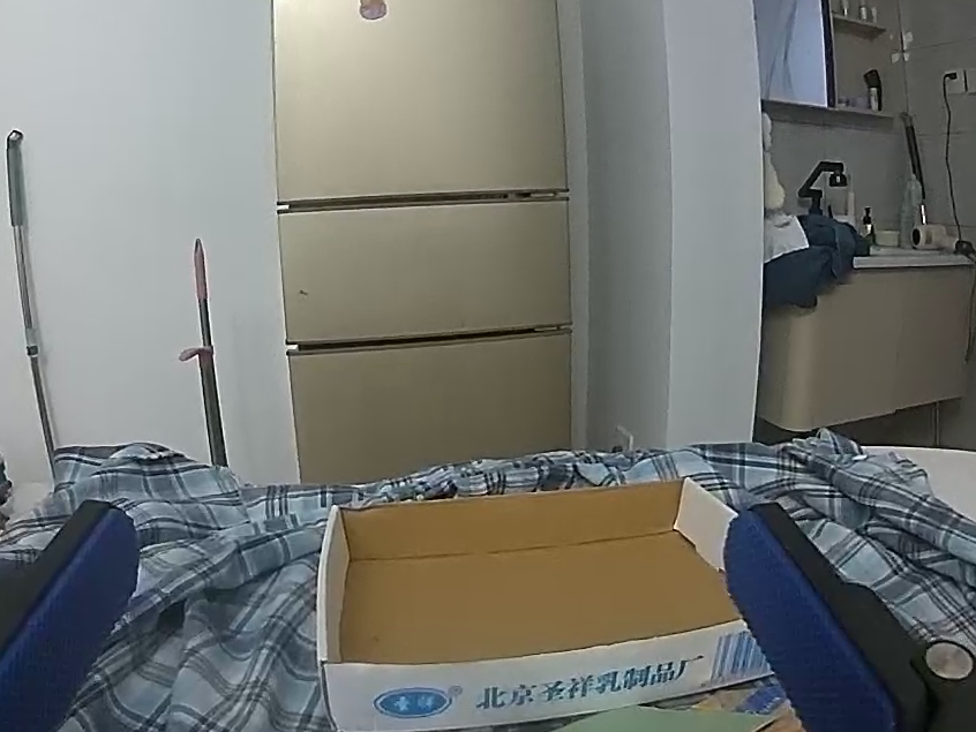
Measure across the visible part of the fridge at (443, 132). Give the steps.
Actual size ≈ 51.0 cm
Edges: (277, 138), (563, 128)
Size in the image = √((563 − 277)² + (138 − 128)²) = 286 px
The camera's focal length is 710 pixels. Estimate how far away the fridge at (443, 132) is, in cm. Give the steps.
Distance from the camera = focal length × actual size ÷ size in the image = 710 × 51.0 ÷ 286 = 126.6 cm
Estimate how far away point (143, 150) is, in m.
1.605
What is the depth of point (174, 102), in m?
1.602
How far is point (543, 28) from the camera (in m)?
1.222
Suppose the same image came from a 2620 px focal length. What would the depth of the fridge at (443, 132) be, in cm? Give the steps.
Distance from the camera = focal length × actual size ÷ size in the image = 2620 × 51.0 ÷ 286 = 467.2 cm
